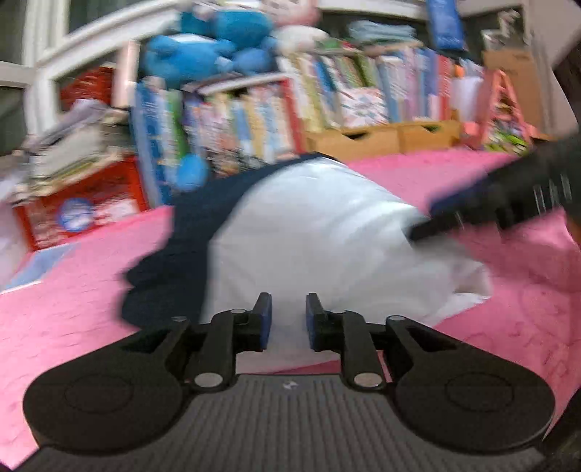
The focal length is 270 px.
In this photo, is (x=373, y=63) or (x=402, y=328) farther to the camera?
(x=373, y=63)

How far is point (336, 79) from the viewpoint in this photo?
59.7 cm

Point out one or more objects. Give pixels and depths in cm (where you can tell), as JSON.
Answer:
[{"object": "pink textured cover", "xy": [73, 327], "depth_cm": 19.2}, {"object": "garment", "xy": [339, 236]}, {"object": "dark navy layer beneath", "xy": [191, 254]}]

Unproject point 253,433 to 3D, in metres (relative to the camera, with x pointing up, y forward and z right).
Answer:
(-0.038, 0.042, -0.007)

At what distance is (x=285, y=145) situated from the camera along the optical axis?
0.590 meters

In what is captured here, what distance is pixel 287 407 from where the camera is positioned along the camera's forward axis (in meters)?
0.050

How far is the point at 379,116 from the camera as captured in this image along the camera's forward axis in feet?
1.929

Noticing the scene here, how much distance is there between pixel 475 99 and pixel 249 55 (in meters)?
0.609

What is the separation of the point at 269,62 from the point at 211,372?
64.1 centimetres

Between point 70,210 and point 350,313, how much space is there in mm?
610

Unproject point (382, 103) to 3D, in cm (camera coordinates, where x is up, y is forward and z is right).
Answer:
(32.2, 58.0, 22.8)

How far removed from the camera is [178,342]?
0.075 m

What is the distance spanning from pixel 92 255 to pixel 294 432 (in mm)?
456

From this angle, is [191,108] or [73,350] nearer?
[73,350]

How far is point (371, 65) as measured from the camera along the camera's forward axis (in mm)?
586

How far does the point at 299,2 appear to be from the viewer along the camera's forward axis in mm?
503

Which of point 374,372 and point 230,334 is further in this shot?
point 230,334

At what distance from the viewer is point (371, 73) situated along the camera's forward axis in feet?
1.956
